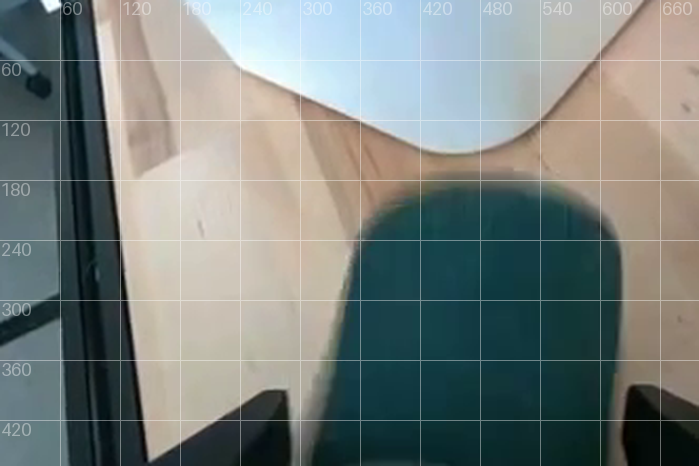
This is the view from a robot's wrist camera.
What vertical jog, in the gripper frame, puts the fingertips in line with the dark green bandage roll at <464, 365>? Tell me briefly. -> It's 1.2 cm up.
